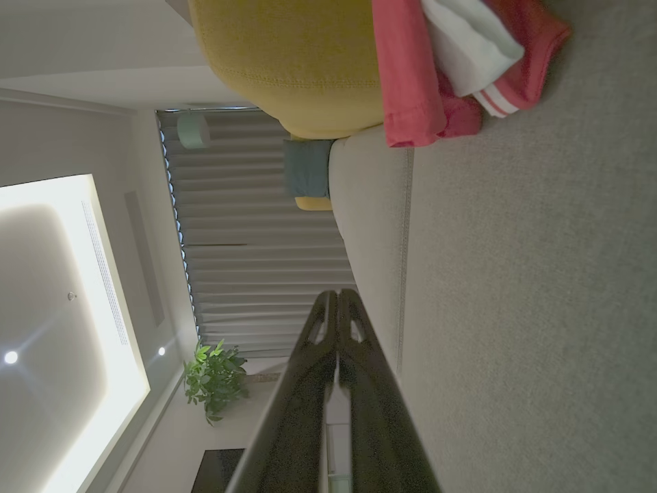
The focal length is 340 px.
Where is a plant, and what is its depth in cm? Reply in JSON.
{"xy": [214, 374], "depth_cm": 346.9}
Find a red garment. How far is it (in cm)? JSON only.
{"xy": [427, 115], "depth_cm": 17.7}
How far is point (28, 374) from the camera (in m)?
2.323
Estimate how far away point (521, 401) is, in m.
0.188
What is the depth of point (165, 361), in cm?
404.9
